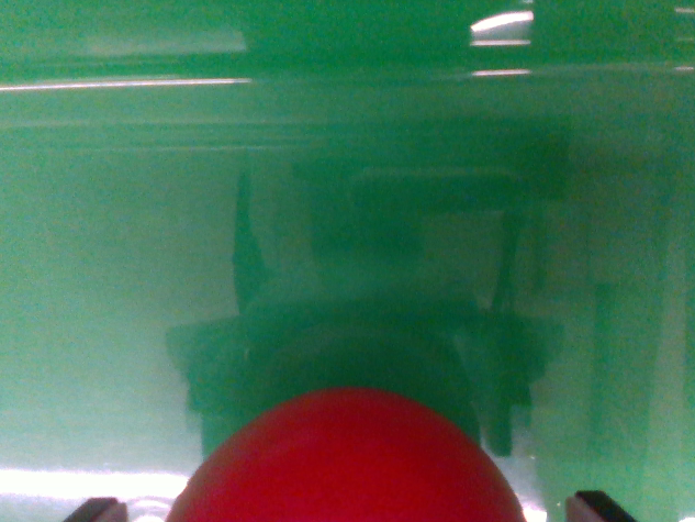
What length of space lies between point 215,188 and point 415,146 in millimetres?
49

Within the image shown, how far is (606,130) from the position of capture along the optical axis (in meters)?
0.160

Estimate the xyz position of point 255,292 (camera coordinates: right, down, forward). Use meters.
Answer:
(-0.023, 0.008, 0.166)

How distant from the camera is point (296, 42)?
6.26 inches

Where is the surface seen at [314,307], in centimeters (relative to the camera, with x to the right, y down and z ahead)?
(-0.8, 1.1, 16.6)

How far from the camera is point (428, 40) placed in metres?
0.158

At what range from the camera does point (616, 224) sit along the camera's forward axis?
0.533ft

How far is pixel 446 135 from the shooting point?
16.1 centimetres

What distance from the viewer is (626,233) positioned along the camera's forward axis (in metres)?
0.163

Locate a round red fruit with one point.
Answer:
(348, 463)

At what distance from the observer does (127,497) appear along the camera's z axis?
172mm

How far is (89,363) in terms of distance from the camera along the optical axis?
169mm

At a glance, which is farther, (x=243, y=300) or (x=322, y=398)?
(x=243, y=300)

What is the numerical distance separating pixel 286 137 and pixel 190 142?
0.91 inches

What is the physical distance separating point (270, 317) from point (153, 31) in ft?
0.240

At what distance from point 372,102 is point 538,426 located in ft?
0.295

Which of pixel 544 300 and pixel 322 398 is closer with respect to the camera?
pixel 322 398
